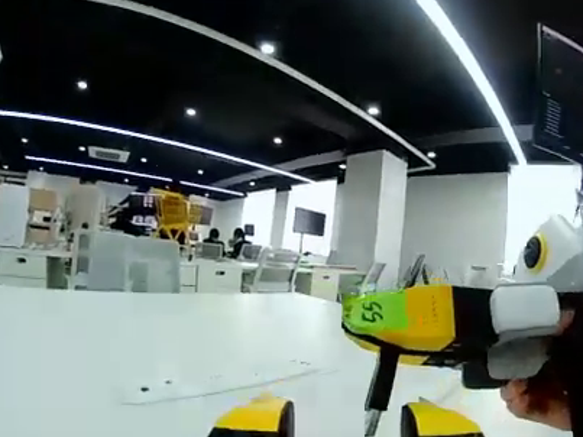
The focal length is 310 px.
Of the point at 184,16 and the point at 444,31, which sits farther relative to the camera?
the point at 184,16

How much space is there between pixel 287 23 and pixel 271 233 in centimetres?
419.5

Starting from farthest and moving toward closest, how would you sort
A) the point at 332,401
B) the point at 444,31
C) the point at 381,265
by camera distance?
the point at 381,265
the point at 444,31
the point at 332,401

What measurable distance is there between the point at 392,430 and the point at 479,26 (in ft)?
9.178

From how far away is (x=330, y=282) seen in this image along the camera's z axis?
3.049 m

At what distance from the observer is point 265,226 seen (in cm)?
613.1

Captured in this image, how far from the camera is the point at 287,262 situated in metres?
2.774

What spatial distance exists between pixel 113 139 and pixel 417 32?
501.9cm

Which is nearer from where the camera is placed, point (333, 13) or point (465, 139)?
point (333, 13)

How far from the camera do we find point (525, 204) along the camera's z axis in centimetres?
350.9

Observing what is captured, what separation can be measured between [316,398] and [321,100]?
3.774 m

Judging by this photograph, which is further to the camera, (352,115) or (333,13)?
(352,115)

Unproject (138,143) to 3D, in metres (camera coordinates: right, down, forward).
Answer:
(-2.865, -1.424, 5.038)

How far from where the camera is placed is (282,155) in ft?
18.790

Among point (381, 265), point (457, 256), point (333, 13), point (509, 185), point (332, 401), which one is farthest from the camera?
point (457, 256)

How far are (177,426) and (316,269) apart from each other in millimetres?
2792

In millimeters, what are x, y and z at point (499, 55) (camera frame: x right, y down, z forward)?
(1801, -1592, 2029)

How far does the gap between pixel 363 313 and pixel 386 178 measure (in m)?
4.341

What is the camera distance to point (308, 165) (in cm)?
573.9

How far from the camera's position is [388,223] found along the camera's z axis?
422.2cm

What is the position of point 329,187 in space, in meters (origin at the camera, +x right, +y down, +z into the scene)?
(0.728, -0.614, 5.947)

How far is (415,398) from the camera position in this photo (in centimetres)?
29.1

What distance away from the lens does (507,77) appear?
225.7cm
